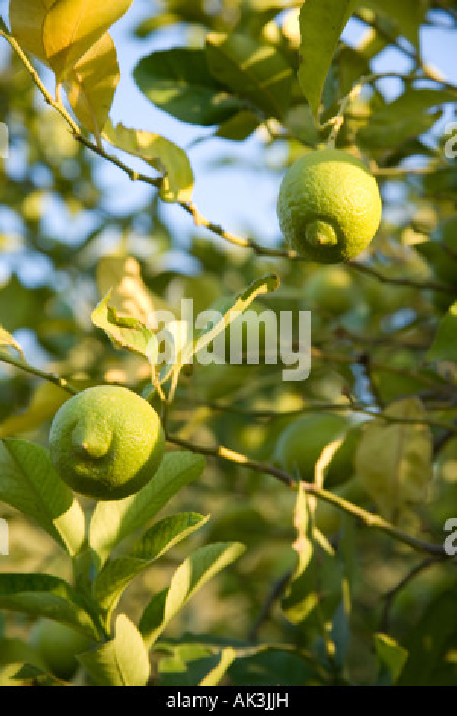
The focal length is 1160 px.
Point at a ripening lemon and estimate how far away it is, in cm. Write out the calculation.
Position in the image: (329, 206)
Edges: (328, 150), (329, 262)
Size in the image = √((329 - 328)² + (262 - 150)²) = 112 px
True size ≈ 6.1 cm
Depth = focal length × true size / size in the image = 1160 × 6.1 / 112 = 63.2 cm
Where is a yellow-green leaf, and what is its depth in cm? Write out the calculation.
Position in the image: (396, 459)
Edges: (389, 518), (405, 398)
Size in the image = √((405 - 389)² + (518 - 398)²) = 121 px
True size ≈ 8.2 cm
Depth = focal length × true size / size in the image = 1160 × 8.2 / 121 = 78.6 cm
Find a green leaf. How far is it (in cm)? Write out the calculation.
Position in the image: (311, 572)
Edges: (302, 483), (317, 620)
Size in the image = √((317 - 302)² + (620 - 483)²) = 138 px
True size ≈ 9.0 cm
Depth = focal length × true size / size in the image = 1160 × 9.0 / 138 = 75.7 cm
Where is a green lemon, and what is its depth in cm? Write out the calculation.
Position in the image: (107, 442)
Edges: (49, 439), (163, 445)
Size in the image = √((163 - 49)² + (445 - 439)²) = 114 px
True size ≈ 5.9 cm
Depth = focal length × true size / size in the image = 1160 × 5.9 / 114 = 60.0 cm
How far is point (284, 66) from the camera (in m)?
0.785
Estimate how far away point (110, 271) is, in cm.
79.8
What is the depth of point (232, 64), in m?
0.777
